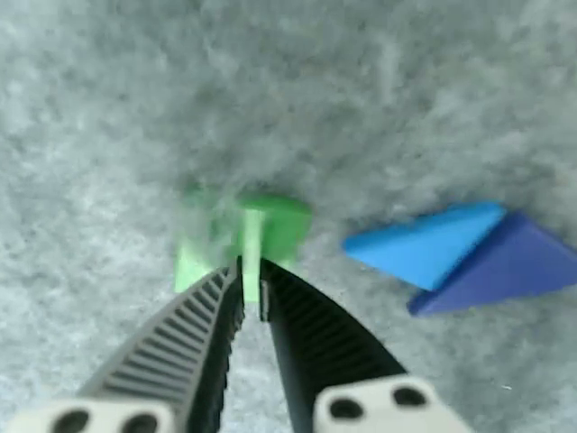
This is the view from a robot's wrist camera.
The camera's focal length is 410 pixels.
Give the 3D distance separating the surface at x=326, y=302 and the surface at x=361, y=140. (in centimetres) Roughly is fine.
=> About 4cm.
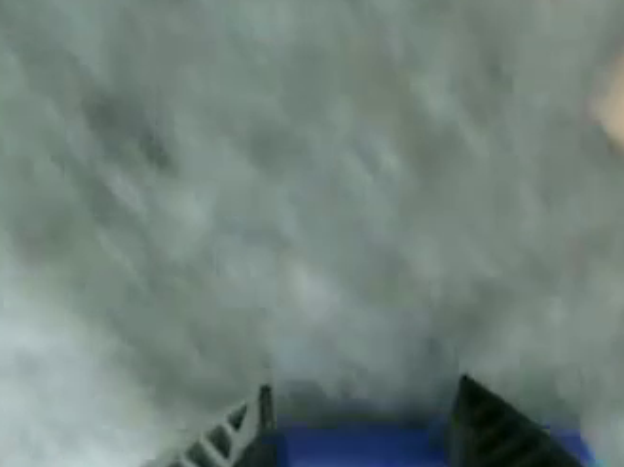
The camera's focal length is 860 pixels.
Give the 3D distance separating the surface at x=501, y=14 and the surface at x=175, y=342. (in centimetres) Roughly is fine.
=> About 6cm.
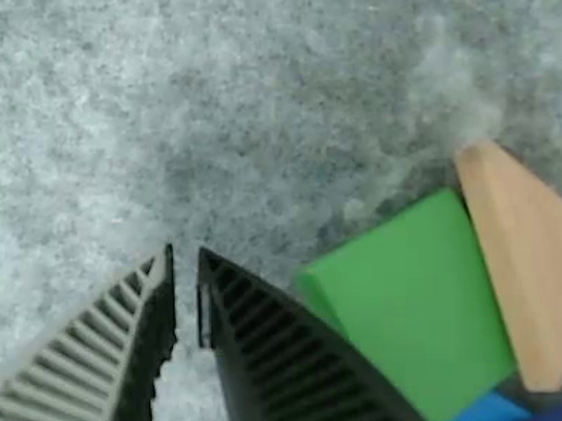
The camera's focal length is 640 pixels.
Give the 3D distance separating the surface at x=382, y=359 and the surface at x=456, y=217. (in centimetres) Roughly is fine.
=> About 3cm.
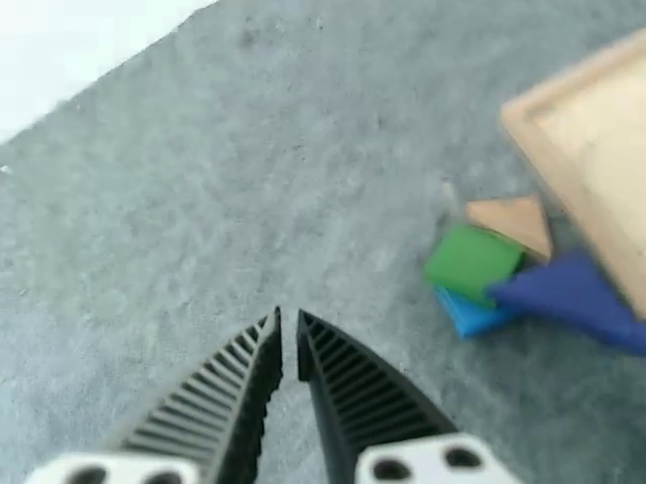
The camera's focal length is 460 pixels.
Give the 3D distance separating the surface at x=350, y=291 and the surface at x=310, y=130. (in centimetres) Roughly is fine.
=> About 10cm.
